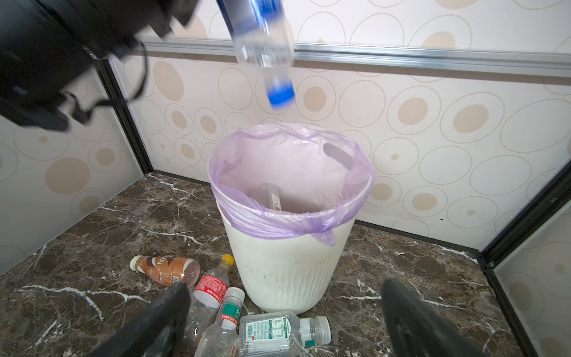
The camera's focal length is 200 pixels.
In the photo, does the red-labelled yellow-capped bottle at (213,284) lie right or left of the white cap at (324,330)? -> Left.
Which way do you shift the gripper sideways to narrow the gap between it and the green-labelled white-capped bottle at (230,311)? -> Left.
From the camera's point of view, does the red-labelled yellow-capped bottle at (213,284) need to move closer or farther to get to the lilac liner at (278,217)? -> Closer.
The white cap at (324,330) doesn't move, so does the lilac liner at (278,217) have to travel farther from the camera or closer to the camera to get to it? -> Farther.
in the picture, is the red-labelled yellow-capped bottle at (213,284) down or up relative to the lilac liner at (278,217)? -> Down.
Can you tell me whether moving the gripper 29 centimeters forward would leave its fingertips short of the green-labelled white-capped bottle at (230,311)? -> No.
